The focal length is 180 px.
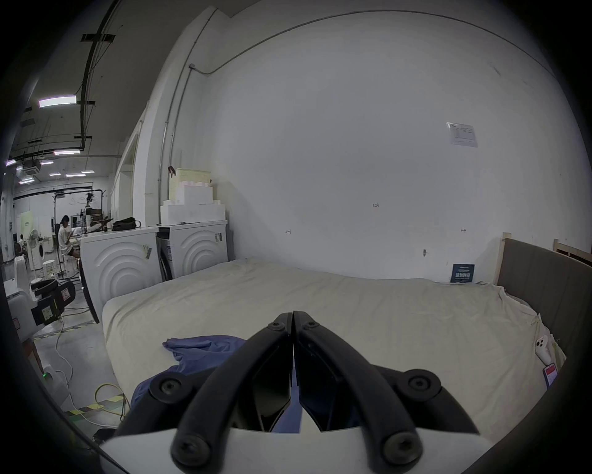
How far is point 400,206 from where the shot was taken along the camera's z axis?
95.5 cm

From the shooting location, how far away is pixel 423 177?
0.856m

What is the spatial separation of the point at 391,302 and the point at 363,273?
426 mm

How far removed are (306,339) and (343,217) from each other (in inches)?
44.09

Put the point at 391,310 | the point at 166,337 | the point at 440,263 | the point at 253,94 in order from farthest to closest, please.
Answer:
the point at 253,94 > the point at 440,263 > the point at 391,310 > the point at 166,337

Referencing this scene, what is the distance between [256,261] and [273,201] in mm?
502

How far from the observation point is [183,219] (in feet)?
3.792

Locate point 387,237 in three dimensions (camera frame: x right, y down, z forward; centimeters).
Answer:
(57.6, 0.0, 101.5)

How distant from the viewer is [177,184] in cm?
126.4

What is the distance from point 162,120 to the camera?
1389mm

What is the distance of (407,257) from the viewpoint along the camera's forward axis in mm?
964

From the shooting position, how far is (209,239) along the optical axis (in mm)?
1350

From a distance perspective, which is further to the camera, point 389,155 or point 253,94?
point 253,94

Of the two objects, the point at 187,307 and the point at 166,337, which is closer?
the point at 166,337

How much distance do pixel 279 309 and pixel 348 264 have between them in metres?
0.643

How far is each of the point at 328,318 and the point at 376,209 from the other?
750mm

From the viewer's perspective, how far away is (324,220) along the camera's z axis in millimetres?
1204

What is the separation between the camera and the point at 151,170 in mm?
1437

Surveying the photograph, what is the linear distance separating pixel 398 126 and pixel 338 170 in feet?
1.743

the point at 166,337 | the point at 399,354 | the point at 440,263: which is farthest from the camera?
the point at 440,263

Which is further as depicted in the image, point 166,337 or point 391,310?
point 391,310

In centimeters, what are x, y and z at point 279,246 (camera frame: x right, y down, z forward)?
(-13.9, 6.9, 140.8)

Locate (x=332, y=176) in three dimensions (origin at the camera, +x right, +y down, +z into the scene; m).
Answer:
(0.248, -0.412, 1.132)
